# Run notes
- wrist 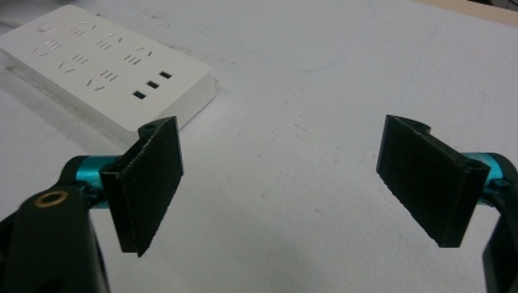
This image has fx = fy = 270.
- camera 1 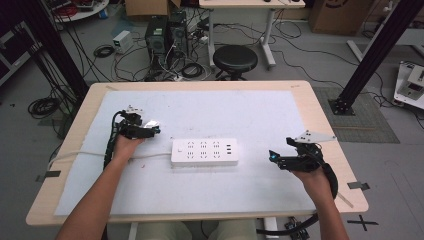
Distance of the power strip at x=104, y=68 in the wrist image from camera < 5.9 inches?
no

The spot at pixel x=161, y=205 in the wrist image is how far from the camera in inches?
3.6

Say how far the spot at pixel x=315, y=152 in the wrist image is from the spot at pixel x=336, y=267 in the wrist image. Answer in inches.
3.2

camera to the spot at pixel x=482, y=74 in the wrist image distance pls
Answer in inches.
9.3

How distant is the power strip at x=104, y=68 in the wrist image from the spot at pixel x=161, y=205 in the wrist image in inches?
7.3

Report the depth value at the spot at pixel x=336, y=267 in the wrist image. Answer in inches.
6.1

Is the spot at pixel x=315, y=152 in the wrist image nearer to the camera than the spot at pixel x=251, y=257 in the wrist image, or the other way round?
spot at pixel x=251, y=257 in the wrist image

